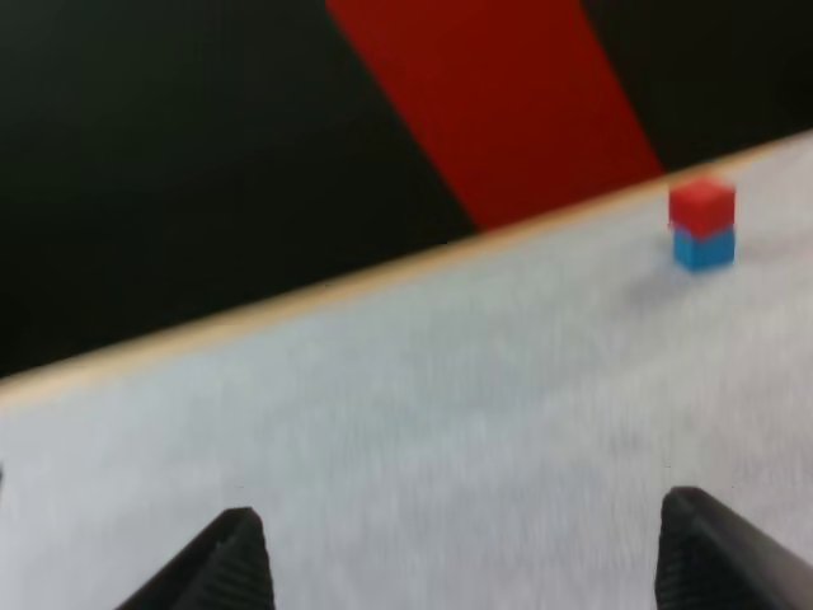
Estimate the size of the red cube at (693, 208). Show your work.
Real span ≈ 5.3 cm
Endpoints: (670, 208), (734, 208)
Span in pixels = 734 − 670 = 64 px
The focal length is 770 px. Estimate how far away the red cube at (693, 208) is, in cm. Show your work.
Depth = focal length × real span / span in pixels = 770 × 5.3 / 64 = 63.8 cm
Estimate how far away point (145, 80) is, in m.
0.959
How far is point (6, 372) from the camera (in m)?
1.102
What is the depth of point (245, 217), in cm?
107.4
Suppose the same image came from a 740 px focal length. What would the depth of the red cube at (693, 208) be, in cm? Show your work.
Depth = focal length × real span / span in pixels = 740 × 5.3 / 64 = 61.3 cm
